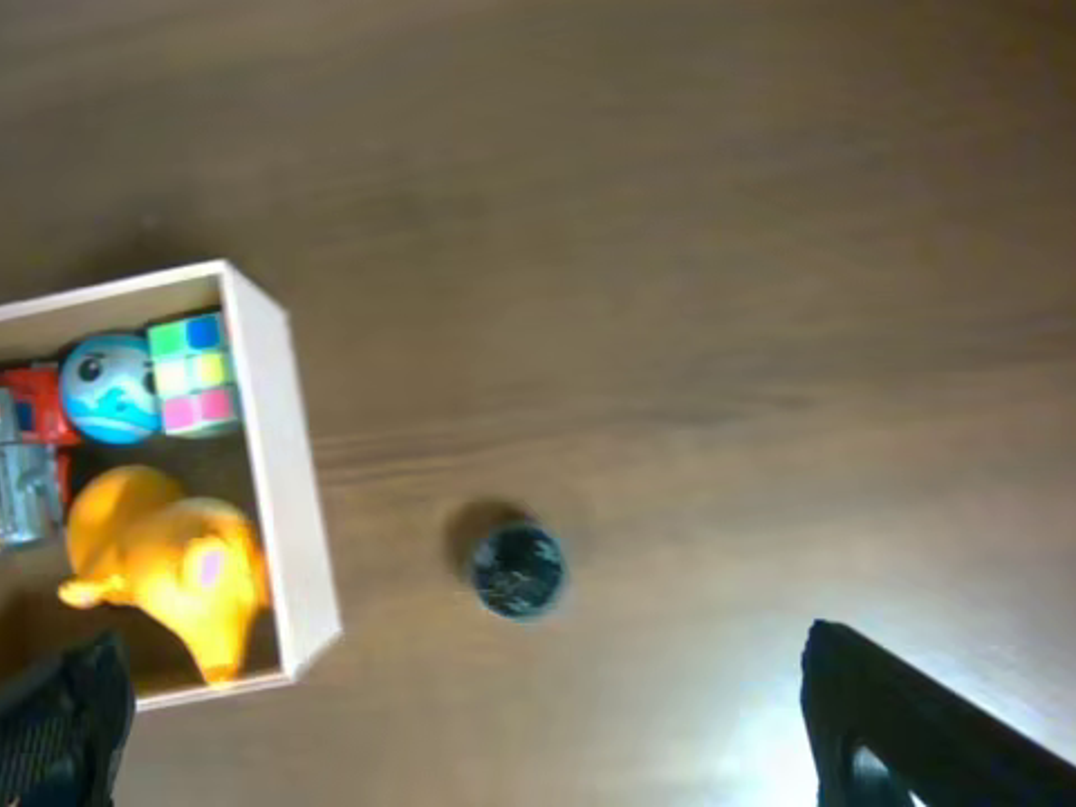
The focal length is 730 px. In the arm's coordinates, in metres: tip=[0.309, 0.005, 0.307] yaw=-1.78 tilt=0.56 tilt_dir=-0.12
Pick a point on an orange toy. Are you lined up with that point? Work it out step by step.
Orange toy: pixel (167, 559)
Spot straight below the gripper: (479, 539)
Gap right in the picture ~ -0.132 m
Gap up in the picture ~ -0.005 m
Picture right, in the arm's axes = (cos(yaw), sin(yaw)) = (cos(-1.78), sin(-1.78)) = (-0.208, -0.978)
Picture up, in the arm's axes = (-sin(yaw), cos(yaw)) = (0.978, -0.208)
Move = gap right * picture right + gap up * picture up = -0.132 * (-0.208, -0.978) + (-0.005) * (0.978, -0.208) = (0.023, 0.130) m
New position = tip + move = (0.309, 0.005) + (0.023, 0.130) = (0.332, 0.135) m
Distance to move = sqrt(0.023**2 + 0.130**2) = 0.132 m
Lined up (within 0.02 m)? 0.132 >= 0.02, so no
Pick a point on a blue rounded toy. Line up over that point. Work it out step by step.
Blue rounded toy: pixel (106, 373)
Spot straight below the gripper: (479, 539)
Gap right in the picture ~ -0.187 m
Gap up in the picture ~ 0.083 m
Picture right, in the arm's axes = (cos(yaw), sin(yaw)) = (cos(-1.78), sin(-1.78)) = (-0.208, -0.978)
Picture up, in the arm's axes = (-sin(yaw), cos(yaw)) = (0.978, -0.208)
Move = gap right * picture right + gap up * picture up = -0.187 * (-0.208, -0.978) + 0.083 * (0.978, -0.208) = (0.120, 0.166) m
New position = tip + move = (0.309, 0.005) + (0.120, 0.166) = (0.429, 0.171) m
Distance to move = sqrt(0.120**2 + 0.166**2) = 0.205 m
Lined up before moving (within 0.02 m)? 0.205 >= 0.02, so no
